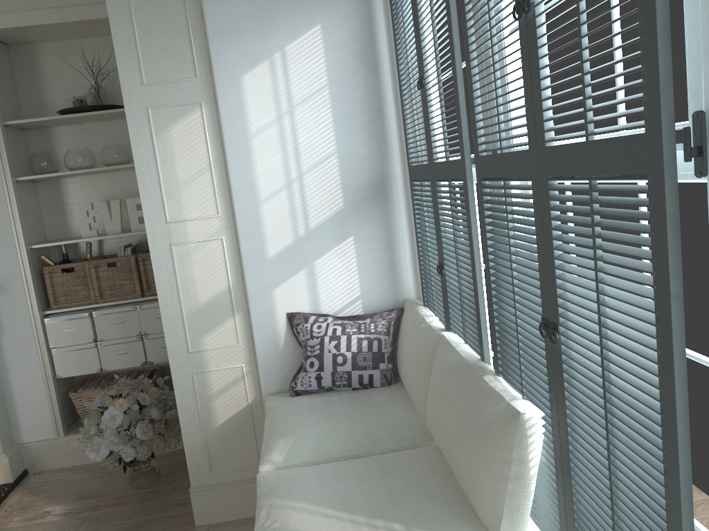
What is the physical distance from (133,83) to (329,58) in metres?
0.86

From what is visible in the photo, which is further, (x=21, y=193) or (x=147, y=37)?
(x=21, y=193)

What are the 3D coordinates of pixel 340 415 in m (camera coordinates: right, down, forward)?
(-0.05, 0.59, 2.41)

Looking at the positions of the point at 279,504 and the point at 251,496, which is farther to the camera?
the point at 251,496

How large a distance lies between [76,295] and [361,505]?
2.73 metres

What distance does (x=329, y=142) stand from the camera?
2754mm

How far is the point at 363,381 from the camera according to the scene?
2673 millimetres

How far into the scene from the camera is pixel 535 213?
1317mm

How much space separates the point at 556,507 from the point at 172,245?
77.5 inches

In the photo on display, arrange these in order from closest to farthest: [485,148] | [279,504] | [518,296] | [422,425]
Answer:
[518,296] → [485,148] → [279,504] → [422,425]

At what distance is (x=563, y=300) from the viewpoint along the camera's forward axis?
1268 millimetres

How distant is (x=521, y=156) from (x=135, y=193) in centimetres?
324

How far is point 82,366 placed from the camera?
12.2 feet

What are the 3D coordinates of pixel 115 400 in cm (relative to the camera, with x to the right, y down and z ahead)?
(-127, 72, 328)

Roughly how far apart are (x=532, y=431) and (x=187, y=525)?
2.14m

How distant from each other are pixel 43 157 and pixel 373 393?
8.25 feet

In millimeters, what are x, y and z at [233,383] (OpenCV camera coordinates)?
(-569, 556, 2893)

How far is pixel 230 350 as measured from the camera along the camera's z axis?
9.41 ft

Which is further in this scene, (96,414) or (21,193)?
(21,193)

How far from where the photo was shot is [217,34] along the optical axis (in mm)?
2645

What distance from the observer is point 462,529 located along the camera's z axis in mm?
1553

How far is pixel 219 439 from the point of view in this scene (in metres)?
2.92

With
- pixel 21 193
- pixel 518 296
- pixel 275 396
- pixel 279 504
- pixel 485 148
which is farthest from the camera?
pixel 21 193
